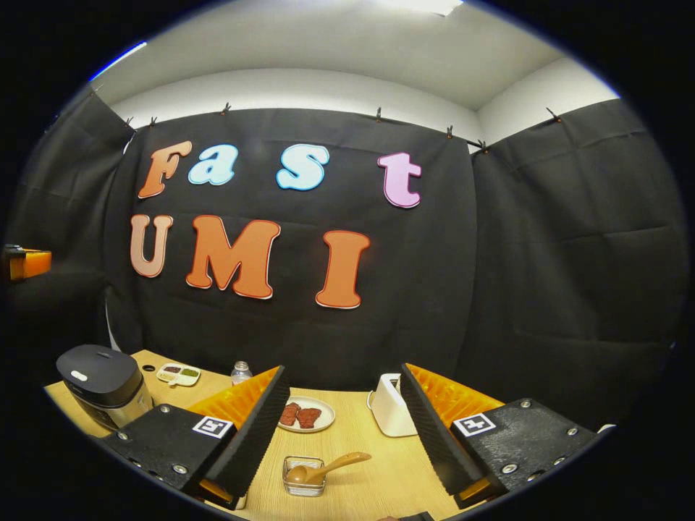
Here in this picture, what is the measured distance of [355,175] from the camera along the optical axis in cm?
85.8

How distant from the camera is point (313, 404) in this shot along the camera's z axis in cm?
58.9

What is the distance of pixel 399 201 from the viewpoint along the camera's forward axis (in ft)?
2.88

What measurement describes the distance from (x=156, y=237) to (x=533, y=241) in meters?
1.48

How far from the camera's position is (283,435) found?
417mm

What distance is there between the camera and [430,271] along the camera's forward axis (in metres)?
0.86

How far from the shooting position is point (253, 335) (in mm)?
763

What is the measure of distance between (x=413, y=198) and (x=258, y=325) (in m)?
0.81

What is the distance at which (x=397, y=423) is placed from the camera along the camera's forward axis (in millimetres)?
426

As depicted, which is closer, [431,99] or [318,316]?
[318,316]

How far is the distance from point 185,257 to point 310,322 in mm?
570

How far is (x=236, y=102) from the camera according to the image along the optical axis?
2.862 feet

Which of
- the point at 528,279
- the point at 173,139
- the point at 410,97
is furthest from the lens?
the point at 410,97

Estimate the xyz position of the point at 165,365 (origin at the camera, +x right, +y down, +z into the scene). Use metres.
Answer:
(-0.695, 0.454, 0.590)

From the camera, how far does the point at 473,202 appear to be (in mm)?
938

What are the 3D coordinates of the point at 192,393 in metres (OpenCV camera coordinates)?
(-0.496, 0.483, 0.501)

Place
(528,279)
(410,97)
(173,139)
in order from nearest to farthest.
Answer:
1. (528,279)
2. (173,139)
3. (410,97)

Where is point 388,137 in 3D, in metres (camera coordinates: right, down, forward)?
(0.186, -0.627, 0.902)

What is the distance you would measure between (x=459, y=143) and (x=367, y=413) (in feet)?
4.59

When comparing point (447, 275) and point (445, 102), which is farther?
point (445, 102)

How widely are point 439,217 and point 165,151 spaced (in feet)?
4.29

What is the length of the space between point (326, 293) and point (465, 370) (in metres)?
0.67

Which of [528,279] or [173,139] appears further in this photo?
[173,139]
